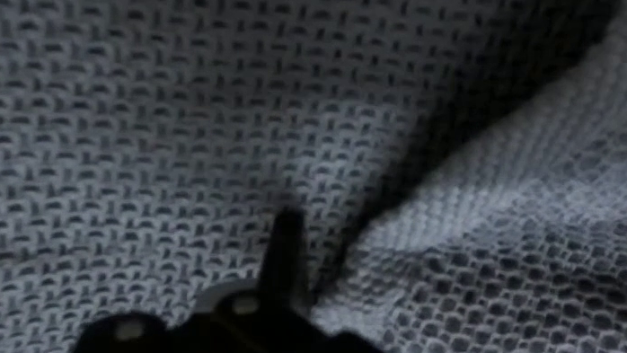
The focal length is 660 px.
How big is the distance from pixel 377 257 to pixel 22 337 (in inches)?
3.56

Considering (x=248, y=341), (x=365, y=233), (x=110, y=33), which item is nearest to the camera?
(x=248, y=341)

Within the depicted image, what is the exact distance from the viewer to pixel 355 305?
0.158m

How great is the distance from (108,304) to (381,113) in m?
0.083

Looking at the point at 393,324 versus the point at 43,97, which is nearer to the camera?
the point at 43,97

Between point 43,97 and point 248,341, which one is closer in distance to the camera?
point 248,341

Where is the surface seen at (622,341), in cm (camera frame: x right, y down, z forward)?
(7.7, 4.1, 15.9)

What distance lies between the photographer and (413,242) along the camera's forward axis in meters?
0.153

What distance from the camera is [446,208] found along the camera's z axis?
0.144 meters

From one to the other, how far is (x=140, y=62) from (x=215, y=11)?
1.9cm

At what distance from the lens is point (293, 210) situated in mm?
155

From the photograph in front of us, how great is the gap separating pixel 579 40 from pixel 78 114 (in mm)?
105

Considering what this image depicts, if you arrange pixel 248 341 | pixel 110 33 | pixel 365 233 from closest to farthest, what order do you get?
pixel 248 341 → pixel 110 33 → pixel 365 233

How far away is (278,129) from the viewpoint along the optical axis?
143 mm

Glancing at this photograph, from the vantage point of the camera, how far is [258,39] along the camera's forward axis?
132 mm

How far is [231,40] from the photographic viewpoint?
0.431ft

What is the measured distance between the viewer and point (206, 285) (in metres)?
0.163

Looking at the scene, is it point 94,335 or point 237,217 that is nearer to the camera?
point 94,335

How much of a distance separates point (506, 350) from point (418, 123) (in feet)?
0.204

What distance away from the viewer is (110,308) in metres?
0.168

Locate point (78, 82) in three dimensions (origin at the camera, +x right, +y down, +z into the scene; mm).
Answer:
(-47, -19, 135)

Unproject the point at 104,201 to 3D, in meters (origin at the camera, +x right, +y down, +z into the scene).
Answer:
(-0.047, 0.006, 0.152)
